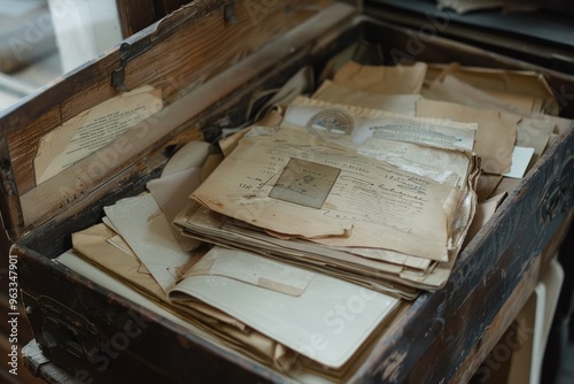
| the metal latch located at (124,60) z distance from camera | 117cm |
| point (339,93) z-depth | 142cm |
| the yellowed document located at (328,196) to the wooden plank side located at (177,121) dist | 22cm |
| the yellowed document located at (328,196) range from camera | 118cm |
